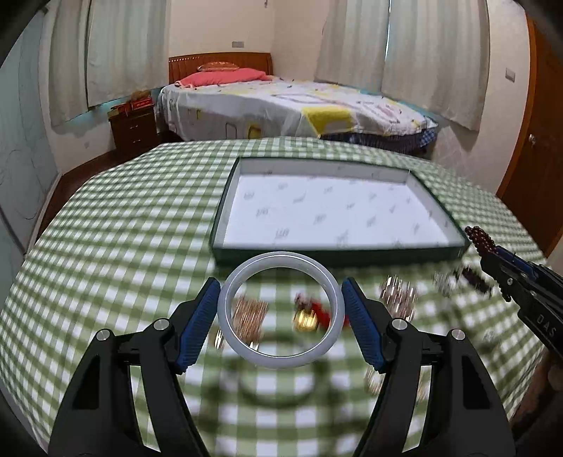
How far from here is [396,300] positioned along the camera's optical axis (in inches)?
7.13

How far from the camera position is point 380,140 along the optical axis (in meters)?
0.860

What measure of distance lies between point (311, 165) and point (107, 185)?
16.71 inches

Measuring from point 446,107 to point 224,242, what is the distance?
182.5 cm

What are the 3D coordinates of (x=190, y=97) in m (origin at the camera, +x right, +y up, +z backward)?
(-0.595, 0.839, -1.139)

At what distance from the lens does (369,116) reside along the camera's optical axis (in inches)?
29.01

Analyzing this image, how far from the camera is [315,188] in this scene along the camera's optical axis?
1.115ft

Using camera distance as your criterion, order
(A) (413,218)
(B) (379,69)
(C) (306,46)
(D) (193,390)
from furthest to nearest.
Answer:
(C) (306,46) > (B) (379,69) > (A) (413,218) > (D) (193,390)

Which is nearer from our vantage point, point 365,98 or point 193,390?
point 193,390

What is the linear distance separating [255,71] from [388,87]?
1362 millimetres

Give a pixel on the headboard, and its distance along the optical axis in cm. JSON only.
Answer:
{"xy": [252, 61], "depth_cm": 214.9}

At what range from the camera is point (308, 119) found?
22.01 inches

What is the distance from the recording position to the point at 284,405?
0.394 feet

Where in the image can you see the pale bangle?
(280, 310)

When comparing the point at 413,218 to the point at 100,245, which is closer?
the point at 100,245

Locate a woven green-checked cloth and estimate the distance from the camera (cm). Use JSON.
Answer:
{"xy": [141, 225], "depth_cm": 25.8}

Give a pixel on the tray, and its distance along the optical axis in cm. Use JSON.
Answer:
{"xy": [338, 255], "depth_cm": 20.3}

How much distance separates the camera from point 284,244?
0.244m

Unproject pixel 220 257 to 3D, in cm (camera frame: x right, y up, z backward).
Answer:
(-5.9, -2.9, -20.3)

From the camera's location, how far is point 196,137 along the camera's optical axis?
119.8 cm

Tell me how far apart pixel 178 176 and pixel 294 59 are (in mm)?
2580
